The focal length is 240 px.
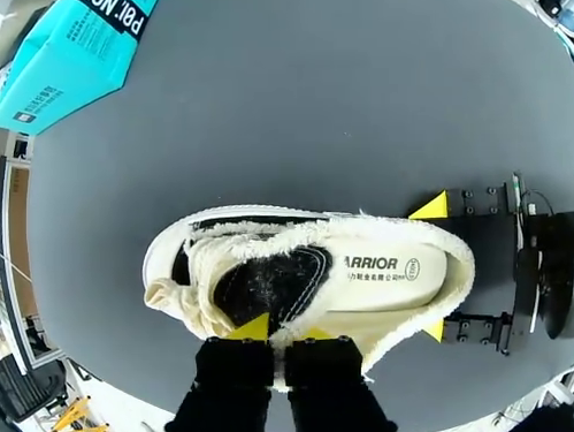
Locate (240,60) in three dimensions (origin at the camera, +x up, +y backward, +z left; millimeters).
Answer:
(165, -217, 47)

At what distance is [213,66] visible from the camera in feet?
0.728

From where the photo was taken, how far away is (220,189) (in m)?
0.215

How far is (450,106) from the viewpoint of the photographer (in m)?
0.181

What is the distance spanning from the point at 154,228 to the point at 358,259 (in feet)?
0.652

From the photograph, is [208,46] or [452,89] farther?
[208,46]

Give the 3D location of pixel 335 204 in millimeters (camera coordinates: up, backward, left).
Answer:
(10, -198, -40)

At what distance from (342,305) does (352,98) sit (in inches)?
6.89

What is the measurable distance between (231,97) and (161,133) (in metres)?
0.086

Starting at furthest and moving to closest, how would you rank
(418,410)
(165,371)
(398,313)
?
(165,371) → (418,410) → (398,313)

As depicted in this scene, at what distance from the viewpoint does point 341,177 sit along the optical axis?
0.648ft

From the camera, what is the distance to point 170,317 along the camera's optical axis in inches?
8.75

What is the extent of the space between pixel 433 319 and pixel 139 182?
0.996 feet

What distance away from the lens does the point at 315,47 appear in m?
0.204

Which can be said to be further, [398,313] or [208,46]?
[208,46]

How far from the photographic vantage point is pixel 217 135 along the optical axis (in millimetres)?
217

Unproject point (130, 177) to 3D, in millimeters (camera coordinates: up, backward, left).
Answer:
(46, -235, 178)

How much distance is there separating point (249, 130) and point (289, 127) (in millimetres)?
37

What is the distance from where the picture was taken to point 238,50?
21.8 cm

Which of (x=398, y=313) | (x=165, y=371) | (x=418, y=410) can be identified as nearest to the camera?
(x=398, y=313)

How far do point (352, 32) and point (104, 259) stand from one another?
39.3 centimetres

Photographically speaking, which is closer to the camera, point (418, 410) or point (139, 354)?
point (418, 410)

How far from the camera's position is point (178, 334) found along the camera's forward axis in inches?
8.68
